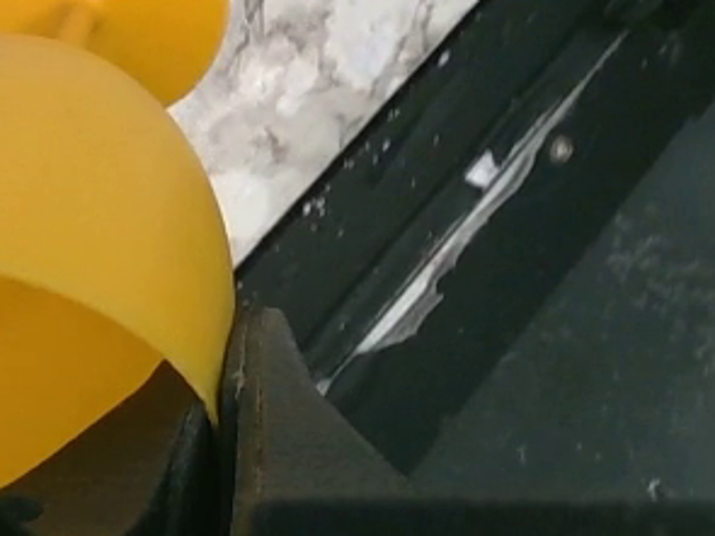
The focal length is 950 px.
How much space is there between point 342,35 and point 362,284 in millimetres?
108

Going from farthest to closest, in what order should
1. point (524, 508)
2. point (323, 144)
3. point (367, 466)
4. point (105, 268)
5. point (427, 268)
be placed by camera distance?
1. point (427, 268)
2. point (323, 144)
3. point (105, 268)
4. point (367, 466)
5. point (524, 508)

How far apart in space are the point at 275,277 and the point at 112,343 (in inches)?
9.32

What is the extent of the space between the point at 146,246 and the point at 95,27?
0.466 ft

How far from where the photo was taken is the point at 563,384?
1.560ft

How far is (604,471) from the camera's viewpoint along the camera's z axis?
0.494 metres

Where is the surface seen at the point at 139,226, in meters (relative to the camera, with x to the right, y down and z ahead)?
(-0.028, -0.005, 0.119)

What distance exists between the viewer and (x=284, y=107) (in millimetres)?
393

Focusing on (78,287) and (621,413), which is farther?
(621,413)

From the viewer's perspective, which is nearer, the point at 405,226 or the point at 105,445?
the point at 105,445

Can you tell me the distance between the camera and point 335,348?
0.417 m

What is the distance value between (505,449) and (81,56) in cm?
36.0

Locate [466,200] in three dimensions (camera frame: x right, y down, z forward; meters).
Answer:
(0.049, -0.031, 0.438)

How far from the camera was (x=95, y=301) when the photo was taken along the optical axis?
102mm

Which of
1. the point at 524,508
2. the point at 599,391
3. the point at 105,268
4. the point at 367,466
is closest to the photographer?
the point at 524,508

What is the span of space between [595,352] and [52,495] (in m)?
0.430

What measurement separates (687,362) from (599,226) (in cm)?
9.4

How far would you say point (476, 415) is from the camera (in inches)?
17.90

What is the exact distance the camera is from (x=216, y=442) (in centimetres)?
9.8

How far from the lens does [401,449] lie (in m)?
0.438

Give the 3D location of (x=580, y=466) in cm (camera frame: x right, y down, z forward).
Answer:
(10.9, 9.8, 48.7)

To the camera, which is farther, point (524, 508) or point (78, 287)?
point (78, 287)

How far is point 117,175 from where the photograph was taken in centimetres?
12.3
